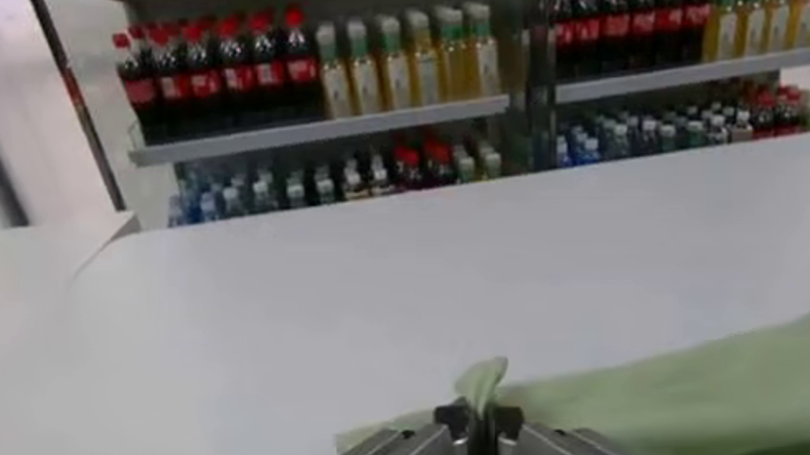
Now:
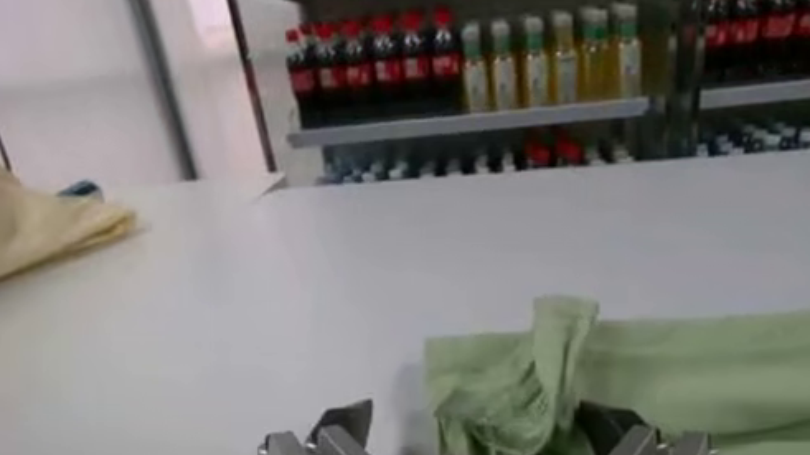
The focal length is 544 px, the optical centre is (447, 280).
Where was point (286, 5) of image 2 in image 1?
[109, 5]
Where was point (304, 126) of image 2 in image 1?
[148, 141]
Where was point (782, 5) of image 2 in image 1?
[617, 6]
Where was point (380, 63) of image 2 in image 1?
[229, 69]
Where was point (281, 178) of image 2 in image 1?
[129, 219]
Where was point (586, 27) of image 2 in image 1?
[442, 27]
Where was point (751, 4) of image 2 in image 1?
[591, 4]
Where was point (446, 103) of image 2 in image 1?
[306, 109]
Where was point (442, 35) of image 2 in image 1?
[295, 37]
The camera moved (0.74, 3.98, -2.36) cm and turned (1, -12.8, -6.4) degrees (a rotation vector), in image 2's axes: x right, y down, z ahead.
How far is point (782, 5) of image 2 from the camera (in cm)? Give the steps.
Same point in image 1: (617, 6)
Lens distortion: small
Without the rotation = (617, 6) rotated by (-1, 12.8, 6.4) degrees = (794, 18)
Shift in y = 18 − 5 = 13 px
Pixels from centre = 18 − 280 = -262 px
Depth = (focal length × move down − pixels from centre × move ahead) ÷ shift = (544 × 3.98 − (-262) × (-2.36)) ÷ 13 = (2165.12 − 618.32) ÷ 13 = 1546.8 ÷ 13 = 119.0 cm
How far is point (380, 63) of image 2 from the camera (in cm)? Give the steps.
Same point in image 1: (229, 69)
Lens distortion: small
Without the rotation = (229, 69) rotated by (-1, 12.8, 6.4) degrees = (383, 76)
Shift in y = 76 − 63 = 13 px
Pixels from centre = 76 − 280 = -204 px
Depth = (focal length × move down − pixels from centre × move ahead) ÷ shift = (544 × 3.98 − (-204) × (-2.36)) ÷ 13 = (2165.12 − 481.44) ÷ 13 = 1683.68 ÷ 13 = 129.5 cm
